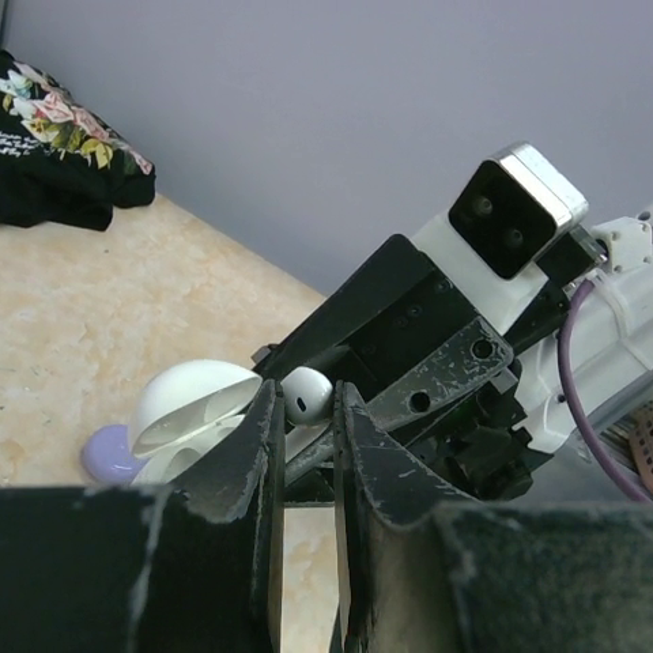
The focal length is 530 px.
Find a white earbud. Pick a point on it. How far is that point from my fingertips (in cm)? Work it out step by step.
Where the fingertips would meet: pixel (312, 395), depth ~ 14.9 cm
White earbud: pixel (306, 387), depth ~ 14.1 cm
Ahead = object depth - fingertip depth = 14.1 - 14.9 = -0.8 cm
Right of the fingertips ~ -0.2 cm
Down from the fingertips ~ -0.3 cm
Straight-line distance = sqrt(ahead**2 + right**2 + down**2) = sqrt((-0.8)**2 + (-0.2)**2 + (-0.3)**2) = 0.9 cm
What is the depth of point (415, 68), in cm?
62.5
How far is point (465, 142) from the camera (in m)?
0.651
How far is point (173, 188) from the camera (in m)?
0.769
